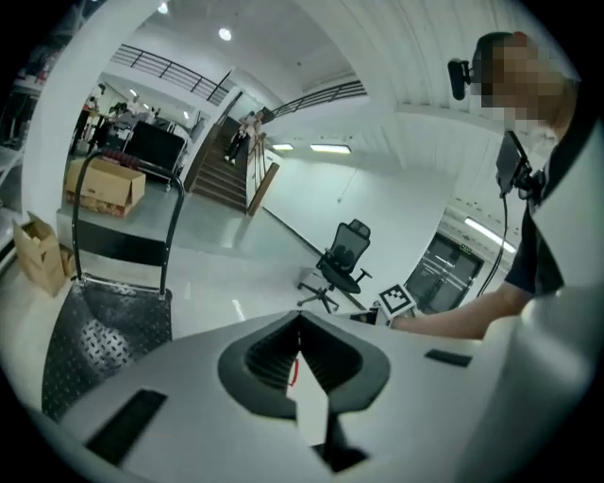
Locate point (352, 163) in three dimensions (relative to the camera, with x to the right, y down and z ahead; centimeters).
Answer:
(123.9, -182.9, 299.1)

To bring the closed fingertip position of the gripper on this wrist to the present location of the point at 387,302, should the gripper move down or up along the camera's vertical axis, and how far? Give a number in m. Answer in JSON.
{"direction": "down", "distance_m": 0.072}

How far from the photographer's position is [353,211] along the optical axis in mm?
2773

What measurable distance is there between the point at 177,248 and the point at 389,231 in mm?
2820

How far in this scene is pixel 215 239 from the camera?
1329mm

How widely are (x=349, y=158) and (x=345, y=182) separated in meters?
0.681

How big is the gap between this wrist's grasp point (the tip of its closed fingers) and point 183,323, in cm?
106.1

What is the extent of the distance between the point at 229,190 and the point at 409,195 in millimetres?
3572

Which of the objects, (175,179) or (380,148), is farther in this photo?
(380,148)

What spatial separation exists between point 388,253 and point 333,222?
130.4cm

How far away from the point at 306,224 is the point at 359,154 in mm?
2163

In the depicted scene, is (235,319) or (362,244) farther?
(362,244)

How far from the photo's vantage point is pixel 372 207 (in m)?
2.519

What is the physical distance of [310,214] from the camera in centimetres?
352.2

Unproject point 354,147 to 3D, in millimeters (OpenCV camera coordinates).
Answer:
(1274, -2191, 2851)

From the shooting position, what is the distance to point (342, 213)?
115.60 inches

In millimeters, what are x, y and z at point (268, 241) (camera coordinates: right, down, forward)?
(-486, -5, 2182)

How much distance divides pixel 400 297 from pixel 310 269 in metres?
1.804

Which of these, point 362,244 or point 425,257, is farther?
point 425,257

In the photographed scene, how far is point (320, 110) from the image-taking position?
228.3 cm

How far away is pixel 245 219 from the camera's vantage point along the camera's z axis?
101.07 inches

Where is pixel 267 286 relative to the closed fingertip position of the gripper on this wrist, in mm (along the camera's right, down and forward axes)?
(-378, 467, 1468)

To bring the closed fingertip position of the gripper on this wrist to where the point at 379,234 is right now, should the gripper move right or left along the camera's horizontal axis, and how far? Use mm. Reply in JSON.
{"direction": "right", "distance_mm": 1412}

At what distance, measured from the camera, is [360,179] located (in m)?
2.792

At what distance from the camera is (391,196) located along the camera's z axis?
229.9 centimetres

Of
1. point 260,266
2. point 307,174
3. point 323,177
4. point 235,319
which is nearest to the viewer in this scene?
point 235,319

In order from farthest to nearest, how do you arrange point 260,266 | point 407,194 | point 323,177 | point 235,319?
point 323,177 > point 407,194 > point 260,266 > point 235,319
